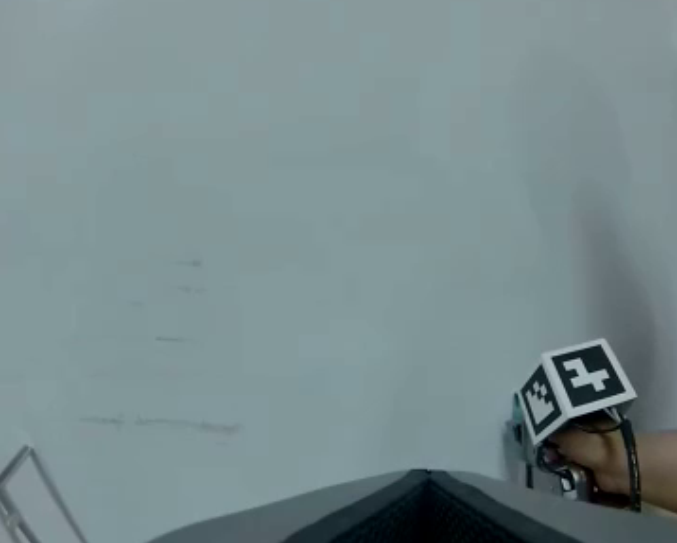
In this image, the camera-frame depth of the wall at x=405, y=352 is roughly 31.7 cm.
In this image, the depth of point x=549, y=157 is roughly 30.6 cm.
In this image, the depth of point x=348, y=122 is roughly 32.1 cm.
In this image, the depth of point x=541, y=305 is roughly 30.5 cm.
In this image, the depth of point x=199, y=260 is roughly 33.1 cm.
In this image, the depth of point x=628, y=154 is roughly 29.5 cm.
